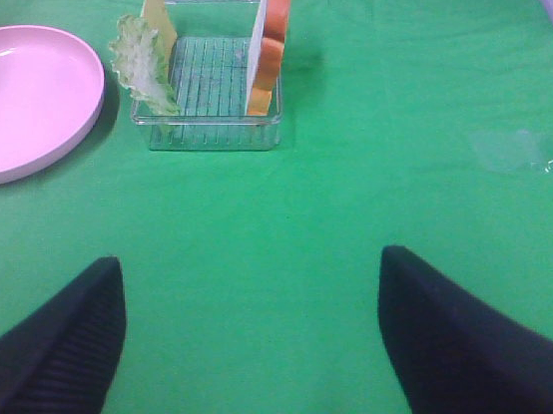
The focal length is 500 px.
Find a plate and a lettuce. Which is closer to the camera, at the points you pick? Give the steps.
Plate: pixel (15, 92), depth ≈ 51.1 cm
Lettuce: pixel (139, 65), depth ≈ 44.0 cm
Comparison: 44.0 < 51.1
Answer: lettuce
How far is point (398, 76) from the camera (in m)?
0.53
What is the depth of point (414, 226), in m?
0.41
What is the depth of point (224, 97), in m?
0.51
